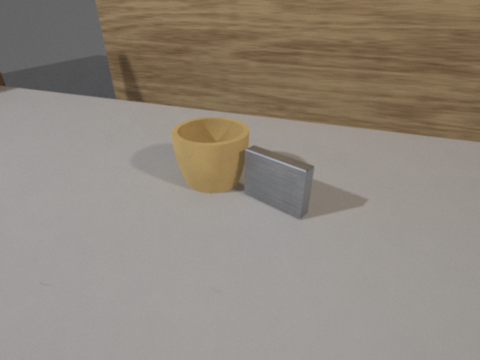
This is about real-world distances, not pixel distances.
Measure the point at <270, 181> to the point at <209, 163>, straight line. roughly 0.047 m
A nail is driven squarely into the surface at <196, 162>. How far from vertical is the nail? roughly 84°
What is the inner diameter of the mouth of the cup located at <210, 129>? roughly 0.053 m
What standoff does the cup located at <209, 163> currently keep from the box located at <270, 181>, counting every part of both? roughly 0.005 m
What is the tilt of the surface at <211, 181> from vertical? roughly 14°
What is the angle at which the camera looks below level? roughly 31°
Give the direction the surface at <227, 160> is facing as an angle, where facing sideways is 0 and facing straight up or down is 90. roughly 6°
